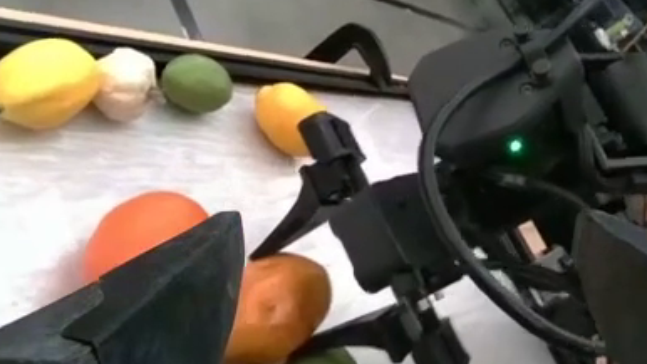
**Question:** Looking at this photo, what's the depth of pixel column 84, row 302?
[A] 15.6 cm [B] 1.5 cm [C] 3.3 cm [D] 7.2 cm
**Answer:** [D] 7.2 cm

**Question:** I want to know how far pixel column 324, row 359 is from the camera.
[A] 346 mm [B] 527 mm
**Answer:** [A] 346 mm

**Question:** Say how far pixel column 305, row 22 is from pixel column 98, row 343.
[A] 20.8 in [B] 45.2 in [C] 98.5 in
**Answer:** [C] 98.5 in

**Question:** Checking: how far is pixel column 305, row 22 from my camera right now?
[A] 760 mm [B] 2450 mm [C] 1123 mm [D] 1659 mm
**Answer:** [B] 2450 mm

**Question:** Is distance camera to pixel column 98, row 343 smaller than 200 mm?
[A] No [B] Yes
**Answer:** [B] Yes

